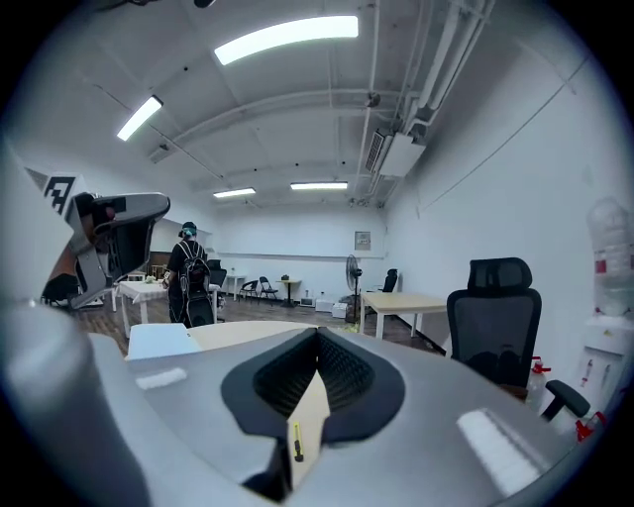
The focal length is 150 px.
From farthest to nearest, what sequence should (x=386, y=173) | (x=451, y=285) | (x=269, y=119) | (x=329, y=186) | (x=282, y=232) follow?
(x=282, y=232), (x=329, y=186), (x=386, y=173), (x=269, y=119), (x=451, y=285)

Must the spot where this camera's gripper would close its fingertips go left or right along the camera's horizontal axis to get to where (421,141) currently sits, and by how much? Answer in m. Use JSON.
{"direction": "right", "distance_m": 1.518}

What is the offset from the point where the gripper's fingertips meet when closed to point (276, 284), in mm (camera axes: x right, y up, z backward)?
(-1306, -960, -4497)

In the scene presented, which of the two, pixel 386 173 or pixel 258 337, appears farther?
pixel 386 173

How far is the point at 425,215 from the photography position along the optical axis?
2.208 m

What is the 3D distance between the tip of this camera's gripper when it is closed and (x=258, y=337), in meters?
0.751

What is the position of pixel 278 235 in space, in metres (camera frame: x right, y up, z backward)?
(-1.252, 0.565, -4.652)

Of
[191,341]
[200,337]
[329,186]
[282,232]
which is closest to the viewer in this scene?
[191,341]

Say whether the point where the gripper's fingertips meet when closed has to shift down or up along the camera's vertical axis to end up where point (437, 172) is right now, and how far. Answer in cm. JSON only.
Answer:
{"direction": "up", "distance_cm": 126.3}

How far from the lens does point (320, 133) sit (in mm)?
2295

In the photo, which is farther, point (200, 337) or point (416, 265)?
point (416, 265)

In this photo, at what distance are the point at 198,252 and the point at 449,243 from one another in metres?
3.137

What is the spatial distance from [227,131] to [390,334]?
15.319 ft

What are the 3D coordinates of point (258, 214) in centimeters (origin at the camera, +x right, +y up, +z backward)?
(-202.0, 129.7, -474.5)

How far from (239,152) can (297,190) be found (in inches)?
75.91

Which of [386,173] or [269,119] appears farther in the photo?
[386,173]

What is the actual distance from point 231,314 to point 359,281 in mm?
3555

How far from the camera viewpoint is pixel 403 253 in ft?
10.128

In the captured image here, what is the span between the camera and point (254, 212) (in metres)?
4.760

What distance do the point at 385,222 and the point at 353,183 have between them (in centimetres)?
155.1

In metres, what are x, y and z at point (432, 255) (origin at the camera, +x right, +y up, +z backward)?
(1.796, -0.048, -2.021)

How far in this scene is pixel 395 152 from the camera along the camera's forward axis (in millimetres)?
1916

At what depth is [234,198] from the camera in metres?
4.456

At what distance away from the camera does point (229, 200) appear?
4.514 metres

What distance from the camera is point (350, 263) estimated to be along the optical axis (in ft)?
10.951

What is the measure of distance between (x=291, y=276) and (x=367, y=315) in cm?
246.5

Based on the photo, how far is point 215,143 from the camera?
230.6 cm
